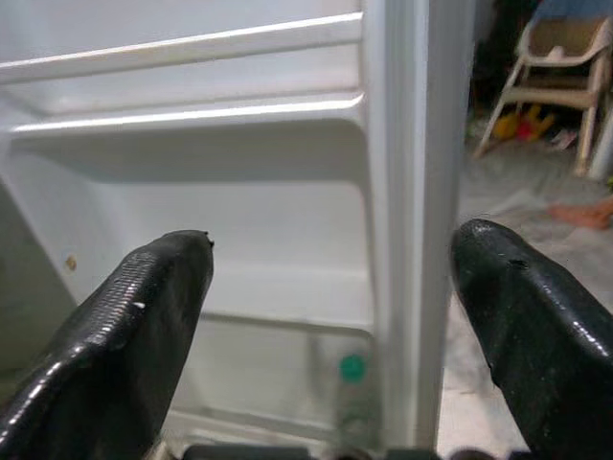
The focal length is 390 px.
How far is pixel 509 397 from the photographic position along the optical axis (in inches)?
3.06

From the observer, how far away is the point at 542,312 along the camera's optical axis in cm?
6.6

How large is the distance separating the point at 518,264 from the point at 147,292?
0.229 ft

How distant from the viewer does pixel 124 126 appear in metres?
0.355

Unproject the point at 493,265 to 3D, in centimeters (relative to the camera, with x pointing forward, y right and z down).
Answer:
(8.3, 3.9, 0.8)

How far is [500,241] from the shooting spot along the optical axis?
0.086 m

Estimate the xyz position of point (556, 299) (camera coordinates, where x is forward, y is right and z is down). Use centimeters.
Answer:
(6.6, 4.2, 1.2)

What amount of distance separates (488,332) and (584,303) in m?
0.024

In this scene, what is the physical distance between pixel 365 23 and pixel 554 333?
0.239 meters

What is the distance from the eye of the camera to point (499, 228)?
0.311ft

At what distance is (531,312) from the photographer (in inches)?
2.73

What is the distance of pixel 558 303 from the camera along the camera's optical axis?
6.5 centimetres

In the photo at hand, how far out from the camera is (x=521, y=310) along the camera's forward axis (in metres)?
0.072

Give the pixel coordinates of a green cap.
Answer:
(353,369)
